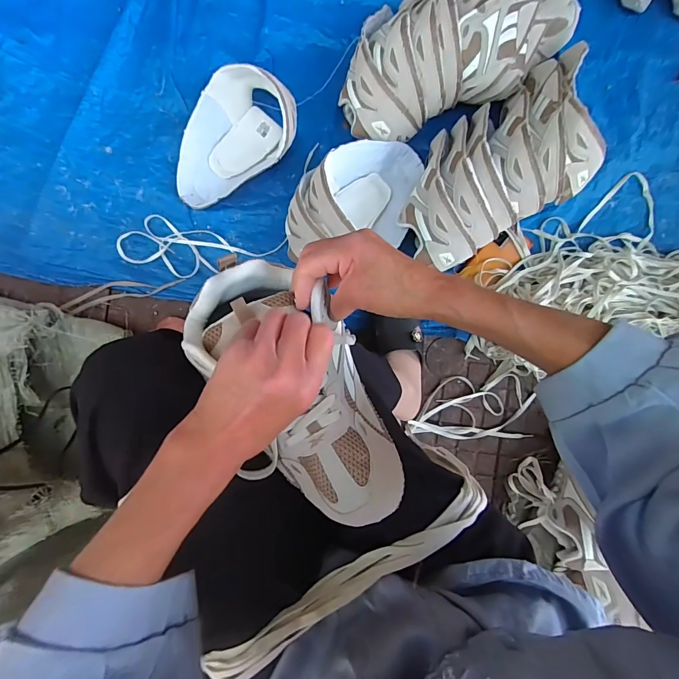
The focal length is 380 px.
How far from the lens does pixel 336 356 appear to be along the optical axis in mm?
329

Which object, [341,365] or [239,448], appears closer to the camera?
[239,448]

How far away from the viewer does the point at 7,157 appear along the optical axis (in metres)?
0.672

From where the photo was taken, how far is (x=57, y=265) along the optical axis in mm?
680

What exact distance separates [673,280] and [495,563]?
630 mm

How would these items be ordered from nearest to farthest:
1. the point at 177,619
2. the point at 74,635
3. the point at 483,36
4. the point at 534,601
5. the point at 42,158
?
1. the point at 74,635
2. the point at 177,619
3. the point at 534,601
4. the point at 483,36
5. the point at 42,158

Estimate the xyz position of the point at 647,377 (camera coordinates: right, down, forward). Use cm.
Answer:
(19.0, 2.4, 23.7)

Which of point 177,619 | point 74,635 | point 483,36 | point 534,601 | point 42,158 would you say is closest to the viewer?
point 74,635

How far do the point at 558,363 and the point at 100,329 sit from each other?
0.688 metres

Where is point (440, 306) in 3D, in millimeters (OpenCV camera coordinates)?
(72, -23, 274)

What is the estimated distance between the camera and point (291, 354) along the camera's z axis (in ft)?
0.792

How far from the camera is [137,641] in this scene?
0.720 feet

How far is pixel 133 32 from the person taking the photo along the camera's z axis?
0.688 metres

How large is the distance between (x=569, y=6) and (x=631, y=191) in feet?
1.068

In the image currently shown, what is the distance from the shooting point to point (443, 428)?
723 mm

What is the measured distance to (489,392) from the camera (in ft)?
2.371

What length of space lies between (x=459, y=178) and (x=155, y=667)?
62.4 cm

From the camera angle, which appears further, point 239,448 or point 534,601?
point 534,601

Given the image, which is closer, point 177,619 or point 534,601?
point 177,619

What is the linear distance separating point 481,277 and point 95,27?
819 mm

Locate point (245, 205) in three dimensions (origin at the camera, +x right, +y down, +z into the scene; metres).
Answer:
(-0.173, -0.245, 0.706)

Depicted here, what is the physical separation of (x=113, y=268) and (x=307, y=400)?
2.001ft

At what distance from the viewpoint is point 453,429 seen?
28.55 inches
